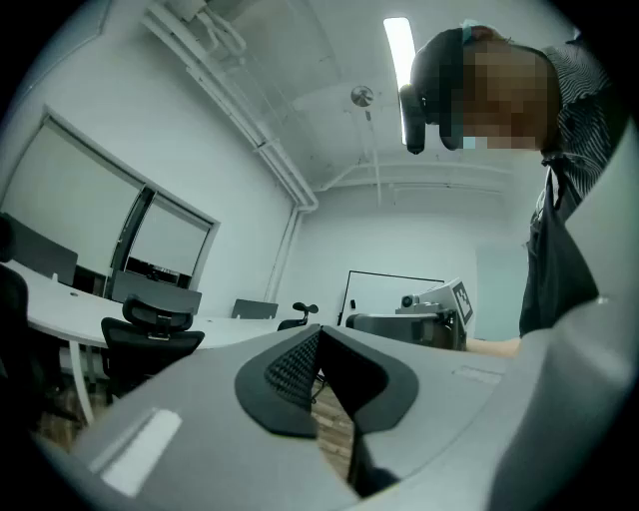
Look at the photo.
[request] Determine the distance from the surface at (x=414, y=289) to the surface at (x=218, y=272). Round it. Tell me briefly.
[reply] The 3D distance between the surface at (x=414, y=289) and the surface at (x=218, y=272) comes to 2.3 meters.
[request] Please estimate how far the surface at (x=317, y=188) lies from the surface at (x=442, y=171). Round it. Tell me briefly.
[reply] The distance of the surface at (x=317, y=188) from the surface at (x=442, y=171) is about 2.2 meters.
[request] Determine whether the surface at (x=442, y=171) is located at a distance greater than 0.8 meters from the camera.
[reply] yes
